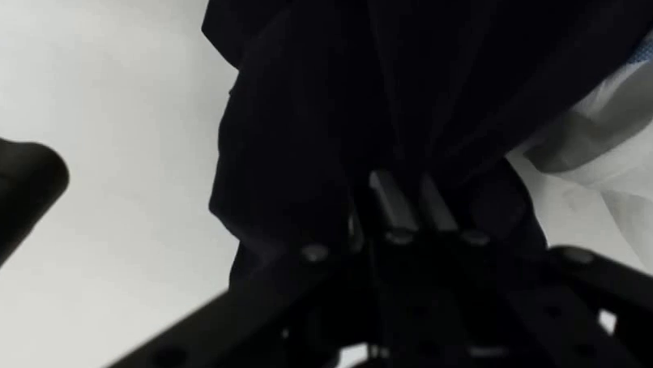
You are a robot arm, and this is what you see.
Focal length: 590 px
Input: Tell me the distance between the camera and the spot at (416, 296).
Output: Somewhere near 10.4cm.
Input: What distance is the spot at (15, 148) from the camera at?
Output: 20.5cm, roughly.
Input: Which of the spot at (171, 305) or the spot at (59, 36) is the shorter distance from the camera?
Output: The spot at (59, 36) is the nearer one.
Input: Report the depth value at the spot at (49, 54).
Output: Depth: 37.9cm.
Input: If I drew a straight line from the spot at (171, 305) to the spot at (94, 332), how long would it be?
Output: approx 7.9cm
